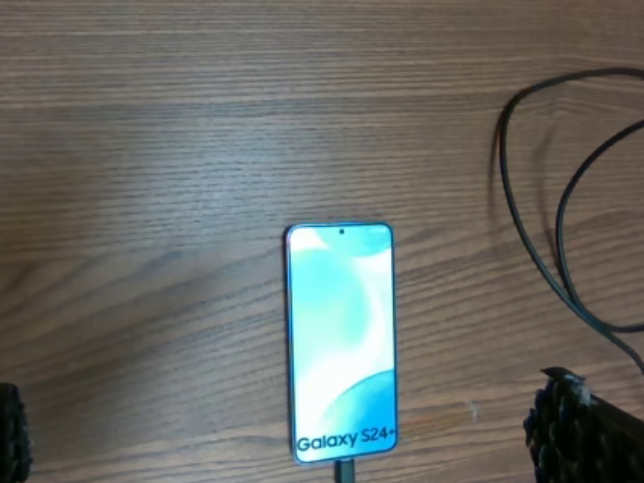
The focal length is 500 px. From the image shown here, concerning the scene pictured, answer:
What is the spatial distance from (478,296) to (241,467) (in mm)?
208

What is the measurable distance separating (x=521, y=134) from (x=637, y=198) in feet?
0.40

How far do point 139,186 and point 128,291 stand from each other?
6.5 cm

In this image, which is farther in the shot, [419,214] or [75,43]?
[419,214]

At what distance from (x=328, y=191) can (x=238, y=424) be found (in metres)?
0.17

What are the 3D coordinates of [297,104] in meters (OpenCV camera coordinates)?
(-0.017, -0.091, 0.328)

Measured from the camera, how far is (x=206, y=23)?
305mm

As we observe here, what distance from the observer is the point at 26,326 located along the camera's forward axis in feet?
0.89

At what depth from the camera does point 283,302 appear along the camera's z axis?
0.33 meters

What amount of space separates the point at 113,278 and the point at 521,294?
29.7 cm

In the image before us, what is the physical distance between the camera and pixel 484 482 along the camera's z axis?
0.39 meters

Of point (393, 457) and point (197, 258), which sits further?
point (393, 457)

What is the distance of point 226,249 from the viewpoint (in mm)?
314

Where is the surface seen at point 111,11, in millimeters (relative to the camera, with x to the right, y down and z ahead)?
(-127, -140, 285)

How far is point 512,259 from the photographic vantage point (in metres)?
0.39

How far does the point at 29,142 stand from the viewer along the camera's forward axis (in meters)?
0.27

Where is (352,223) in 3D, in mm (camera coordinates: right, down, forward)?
(19, -12, 336)

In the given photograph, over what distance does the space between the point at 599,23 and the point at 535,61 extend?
70 millimetres

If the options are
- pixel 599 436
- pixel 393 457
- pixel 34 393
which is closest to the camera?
pixel 599 436

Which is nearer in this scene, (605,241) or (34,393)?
(34,393)

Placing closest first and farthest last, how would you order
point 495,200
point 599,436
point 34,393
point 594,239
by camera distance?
point 599,436
point 34,393
point 495,200
point 594,239

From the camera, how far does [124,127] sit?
0.948 ft

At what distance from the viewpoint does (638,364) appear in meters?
0.41
